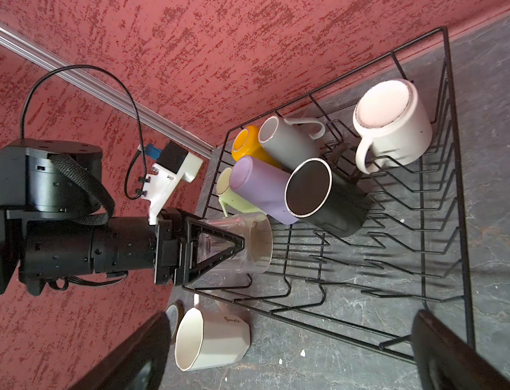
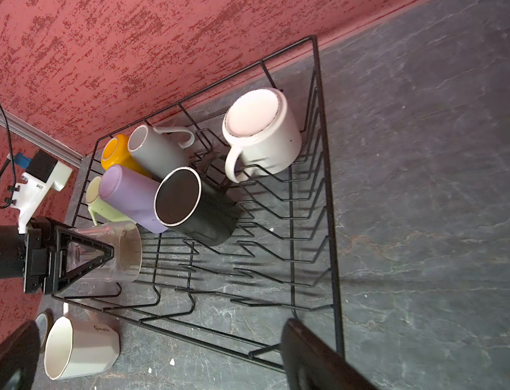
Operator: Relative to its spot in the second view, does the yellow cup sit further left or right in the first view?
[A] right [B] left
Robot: [A] right
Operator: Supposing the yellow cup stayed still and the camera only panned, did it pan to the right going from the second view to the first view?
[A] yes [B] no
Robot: [B] no
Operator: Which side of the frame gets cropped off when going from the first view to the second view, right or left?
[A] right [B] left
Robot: [B] left
